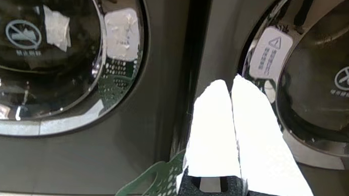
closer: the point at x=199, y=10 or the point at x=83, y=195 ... point at x=199, y=10
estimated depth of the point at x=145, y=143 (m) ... 0.774
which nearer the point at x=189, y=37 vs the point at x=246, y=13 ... point at x=246, y=13
